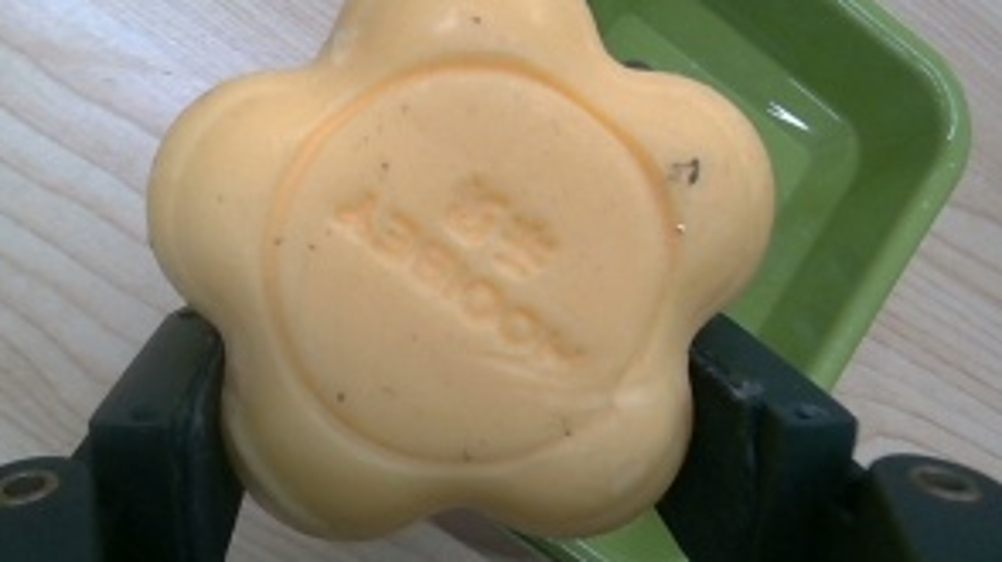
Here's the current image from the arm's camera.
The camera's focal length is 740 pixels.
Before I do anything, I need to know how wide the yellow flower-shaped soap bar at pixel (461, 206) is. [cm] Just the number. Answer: 6
